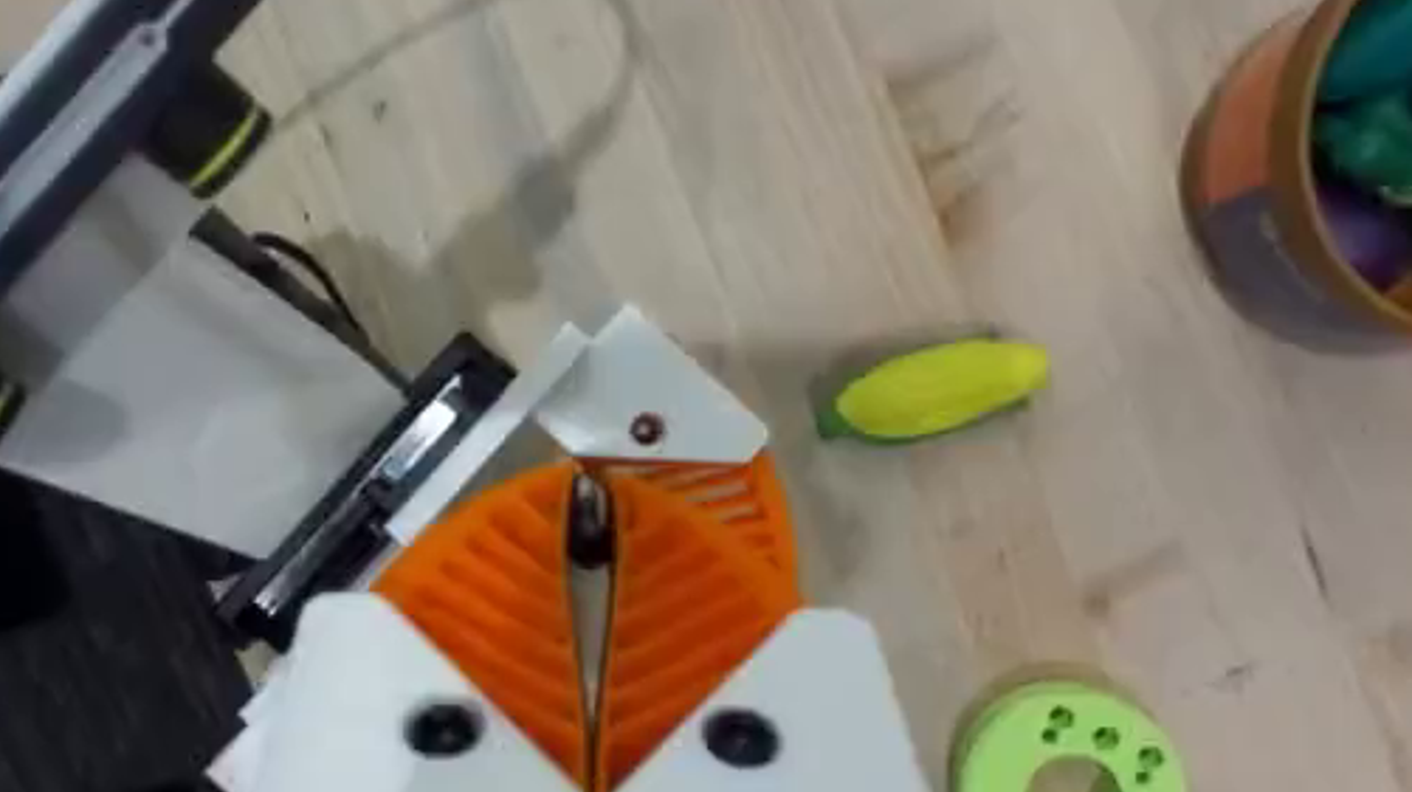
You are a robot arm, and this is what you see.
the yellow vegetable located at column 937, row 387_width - 3.5 centimeters
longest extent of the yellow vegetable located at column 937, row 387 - 9.1 centimeters
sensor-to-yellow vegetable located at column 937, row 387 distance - 40.5 centimeters
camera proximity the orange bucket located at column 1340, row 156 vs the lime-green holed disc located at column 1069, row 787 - the orange bucket
